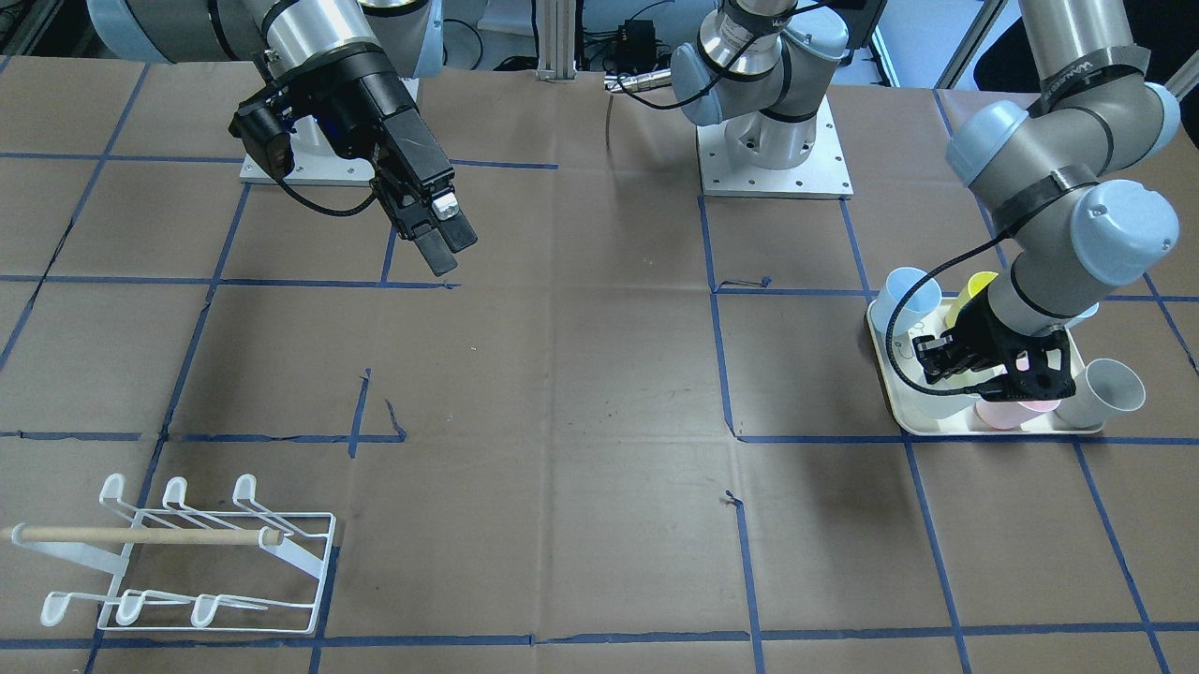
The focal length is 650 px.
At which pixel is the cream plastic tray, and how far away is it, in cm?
(1052, 427), 89.3 cm
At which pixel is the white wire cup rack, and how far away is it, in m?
(244, 568), 0.762 m
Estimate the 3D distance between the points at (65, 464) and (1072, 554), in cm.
125.3
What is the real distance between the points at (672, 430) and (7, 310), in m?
0.93
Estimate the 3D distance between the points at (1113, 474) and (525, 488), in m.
0.78
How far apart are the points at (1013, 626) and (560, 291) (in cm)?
71.3
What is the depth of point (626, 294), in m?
0.97
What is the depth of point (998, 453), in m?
0.87
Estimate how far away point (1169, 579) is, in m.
0.80
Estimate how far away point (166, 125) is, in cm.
109.4
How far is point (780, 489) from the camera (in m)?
0.83
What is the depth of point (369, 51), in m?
0.51
